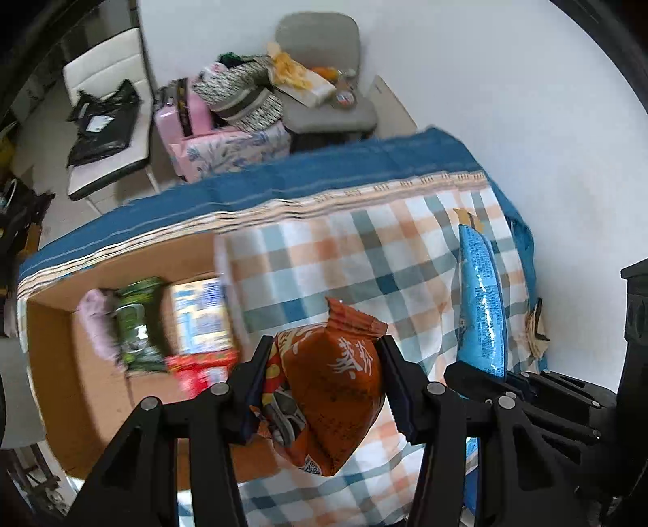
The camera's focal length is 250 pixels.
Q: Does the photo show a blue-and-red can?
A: No.
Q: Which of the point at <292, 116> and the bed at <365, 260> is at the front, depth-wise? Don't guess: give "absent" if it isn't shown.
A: bed at <365, 260>
